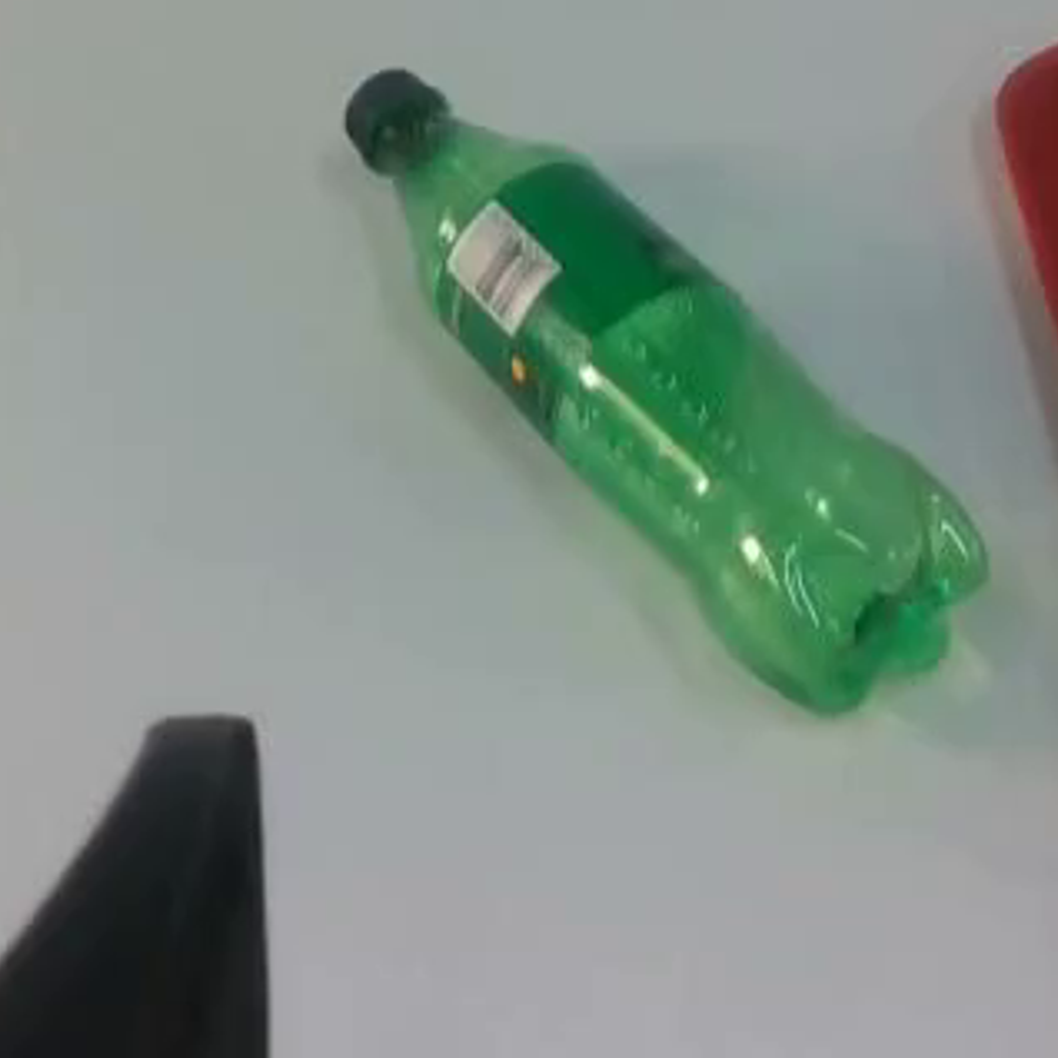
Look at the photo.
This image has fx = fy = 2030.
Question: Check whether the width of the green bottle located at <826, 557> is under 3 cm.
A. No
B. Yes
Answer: A.

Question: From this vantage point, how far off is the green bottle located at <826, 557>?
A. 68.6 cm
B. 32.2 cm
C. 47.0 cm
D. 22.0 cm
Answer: C.

